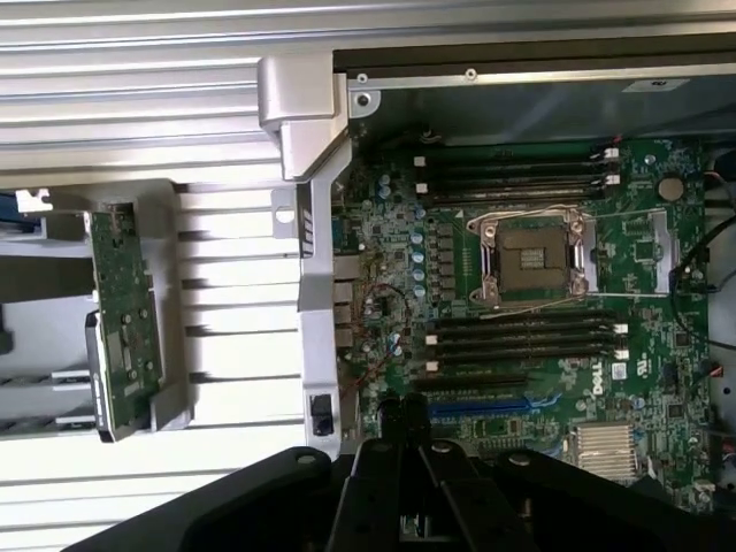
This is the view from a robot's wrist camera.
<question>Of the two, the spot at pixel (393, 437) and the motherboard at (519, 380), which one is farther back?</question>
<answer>That would be the motherboard at (519, 380).</answer>
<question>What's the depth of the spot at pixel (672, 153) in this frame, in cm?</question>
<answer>It's about 35.5 centimetres away.</answer>
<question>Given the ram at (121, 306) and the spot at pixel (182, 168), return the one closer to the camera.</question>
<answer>The ram at (121, 306) is in front.</answer>
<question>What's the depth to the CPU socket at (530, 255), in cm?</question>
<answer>It's roughly 35.8 centimetres from the lens.</answer>
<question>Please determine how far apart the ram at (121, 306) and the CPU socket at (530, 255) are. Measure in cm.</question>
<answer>Close to 30.7 centimetres.</answer>
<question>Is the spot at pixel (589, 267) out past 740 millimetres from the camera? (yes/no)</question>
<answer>No</answer>
